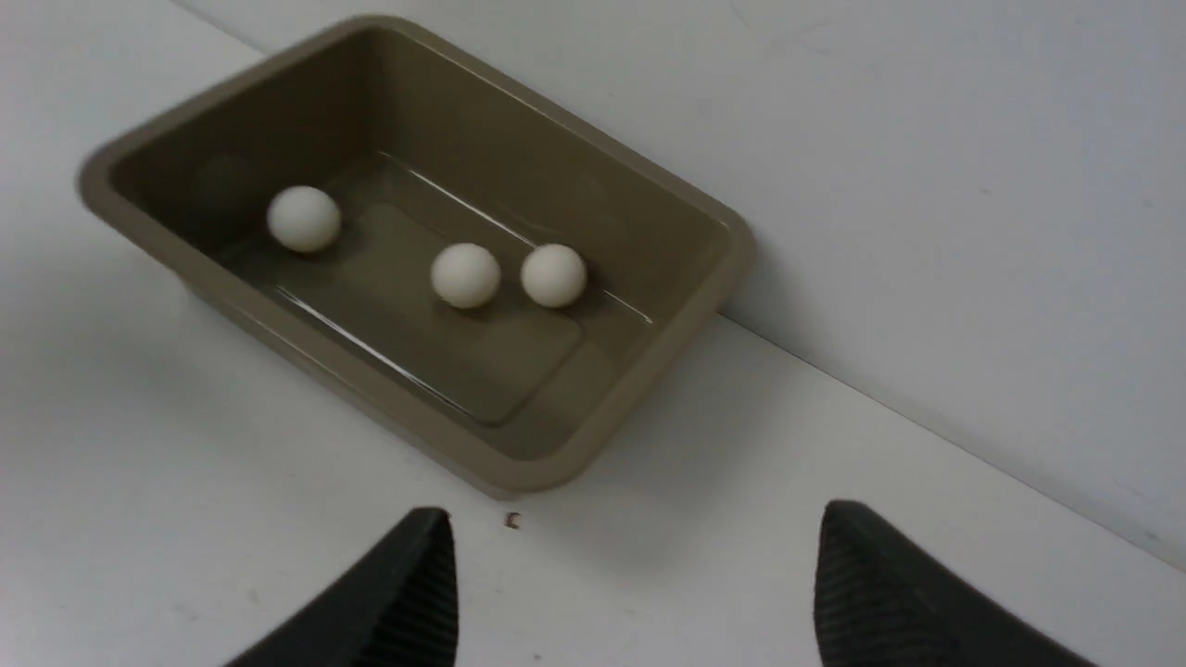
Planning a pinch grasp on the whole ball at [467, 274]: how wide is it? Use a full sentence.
The whole ball at [467, 274] measures 0.041 metres across.
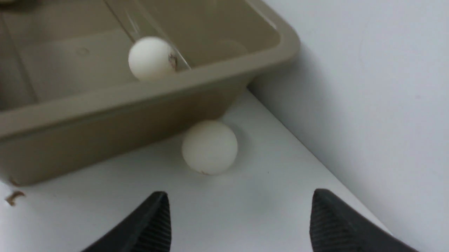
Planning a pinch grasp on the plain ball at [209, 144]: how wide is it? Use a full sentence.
The plain ball at [209, 144] measures 0.040 metres across.
